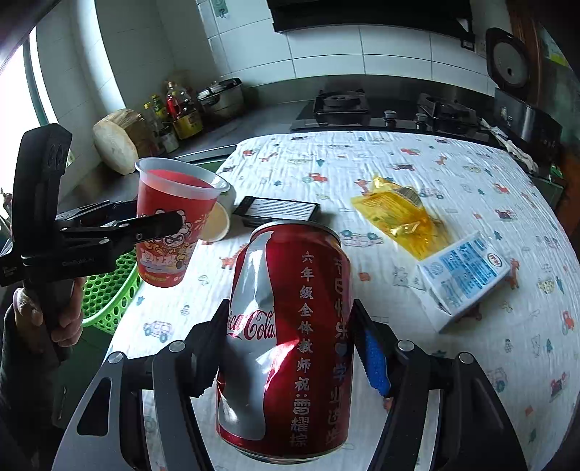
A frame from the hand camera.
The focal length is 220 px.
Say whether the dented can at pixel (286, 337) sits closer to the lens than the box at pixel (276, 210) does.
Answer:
yes
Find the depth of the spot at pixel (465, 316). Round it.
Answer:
roughly 7 inches
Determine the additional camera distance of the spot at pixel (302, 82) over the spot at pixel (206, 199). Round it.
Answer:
roughly 27 inches
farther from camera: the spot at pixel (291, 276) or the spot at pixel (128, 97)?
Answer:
the spot at pixel (128, 97)
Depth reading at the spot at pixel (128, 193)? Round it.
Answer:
roughly 24 inches
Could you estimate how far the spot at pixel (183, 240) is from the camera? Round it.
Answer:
roughly 7 inches
